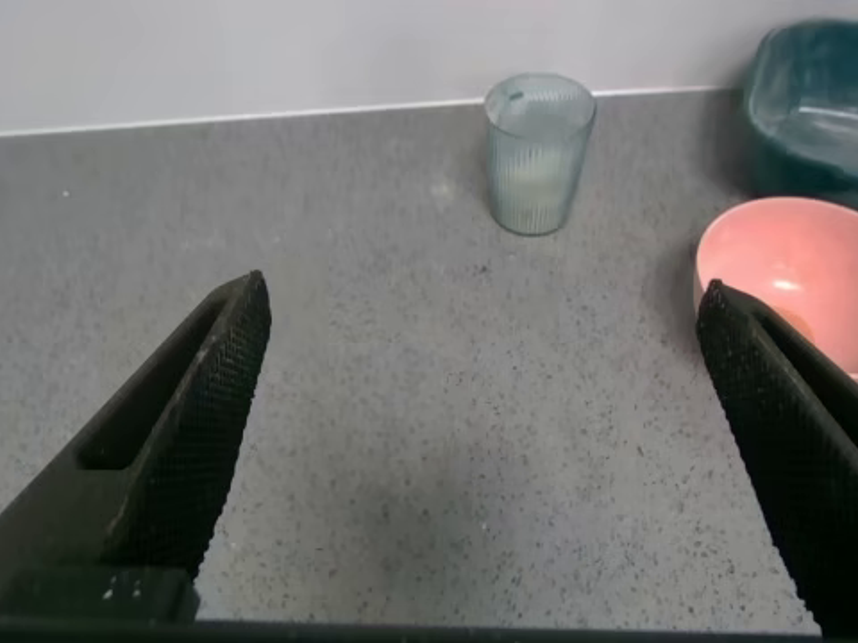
> Okay, and how long is the cup? Answer in inches. Reply in plain English.
The estimate for the length of the cup is 5.1 in.
> How wide is the cup, so I know how far to open the claw? Answer in inches. Reply in plain English.
In reality, the cup is 2.8 in wide.
> What's the straight distance from the pink bowl at pixel (x=821, y=308) over to the cup at pixel (x=538, y=152)? Answer in inches. Reply in plain English.
The 3D distance between the pink bowl and the cup comes to 9.2 in.
> What depth does the camera see the cup at? Answer in inches. Reply in plain English.
The camera sees the cup at a depth of 16.4 in.
> what is distance of the pink bowl to the camera
Answer in inches. Reply in plain English.
The z-distance from the camera to the pink bowl is 16.4 in.
